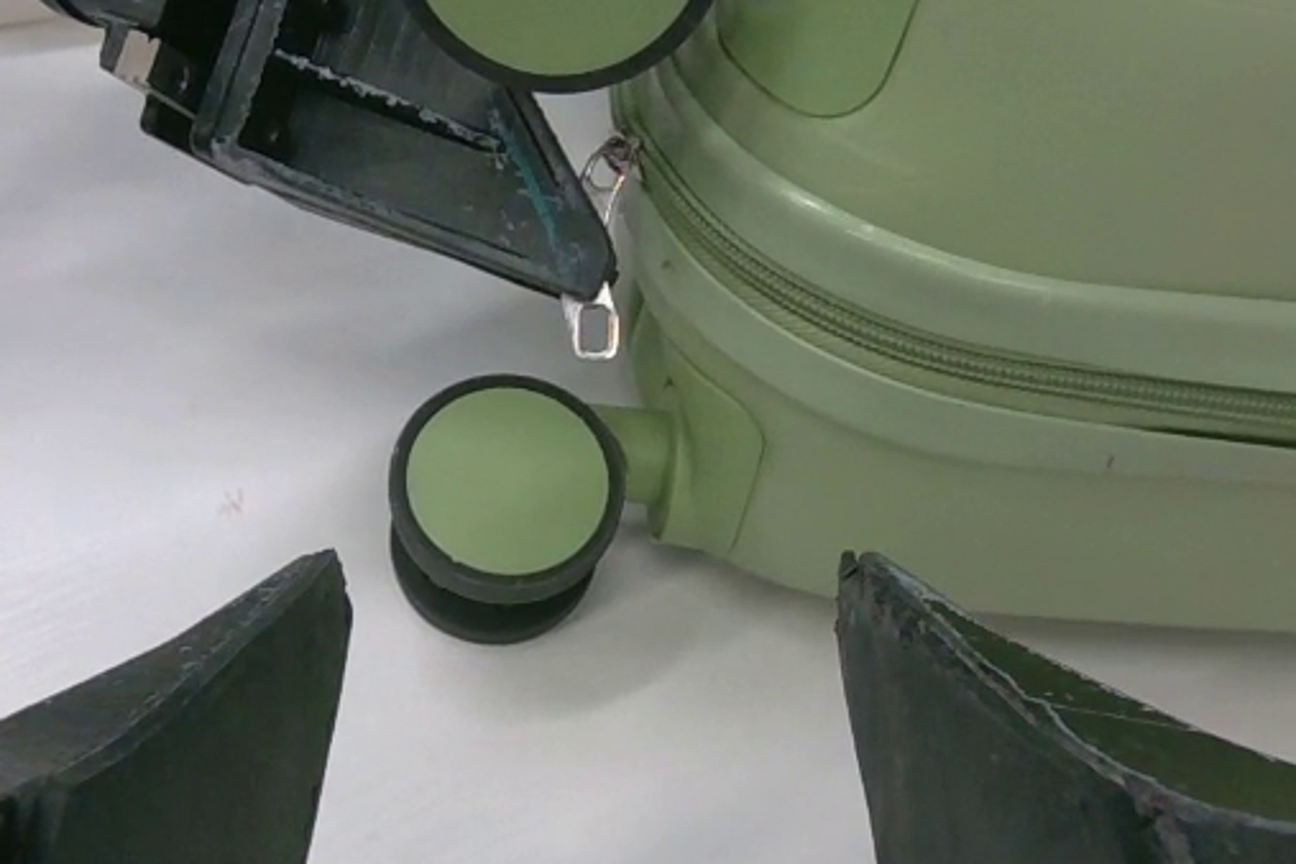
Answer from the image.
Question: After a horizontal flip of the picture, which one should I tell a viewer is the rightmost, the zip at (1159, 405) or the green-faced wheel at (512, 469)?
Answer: The green-faced wheel.

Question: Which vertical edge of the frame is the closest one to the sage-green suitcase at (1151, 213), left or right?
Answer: Right.

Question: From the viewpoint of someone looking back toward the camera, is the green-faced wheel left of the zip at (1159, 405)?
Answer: No.

